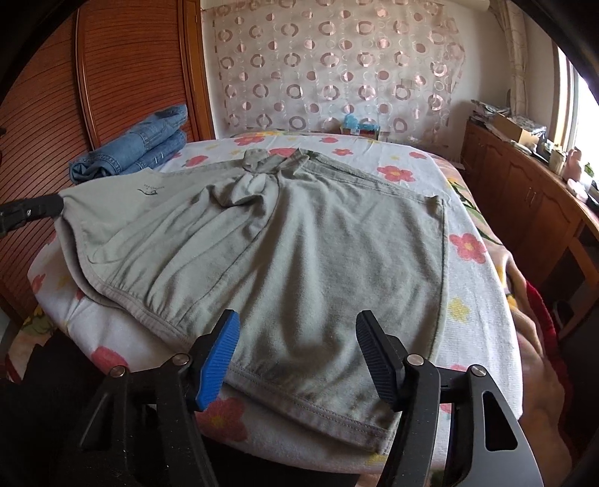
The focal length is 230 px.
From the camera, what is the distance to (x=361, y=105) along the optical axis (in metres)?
1.69

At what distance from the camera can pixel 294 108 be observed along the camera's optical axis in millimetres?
1874

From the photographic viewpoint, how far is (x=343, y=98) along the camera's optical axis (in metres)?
1.69

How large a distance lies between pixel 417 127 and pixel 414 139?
4.60 inches

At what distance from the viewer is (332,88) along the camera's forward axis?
1.65 m

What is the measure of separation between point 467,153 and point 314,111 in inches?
55.17

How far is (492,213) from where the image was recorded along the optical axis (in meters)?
1.17

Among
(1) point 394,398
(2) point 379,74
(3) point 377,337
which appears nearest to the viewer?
(1) point 394,398

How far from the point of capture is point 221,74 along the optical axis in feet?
5.85

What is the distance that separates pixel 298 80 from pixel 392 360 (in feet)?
7.61

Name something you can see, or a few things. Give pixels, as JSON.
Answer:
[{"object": "wooden headboard", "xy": [75, 112]}]

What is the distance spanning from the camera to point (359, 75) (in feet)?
4.93

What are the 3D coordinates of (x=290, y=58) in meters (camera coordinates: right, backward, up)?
(0.027, -1.534, 1.822)

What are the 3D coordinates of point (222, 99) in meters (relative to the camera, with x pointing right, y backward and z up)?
(-0.648, -1.958, 1.683)

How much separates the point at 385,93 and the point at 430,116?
0.44 m

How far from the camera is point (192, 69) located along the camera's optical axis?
88.9 cm

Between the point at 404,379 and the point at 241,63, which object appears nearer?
the point at 404,379

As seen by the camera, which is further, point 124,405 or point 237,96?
point 237,96
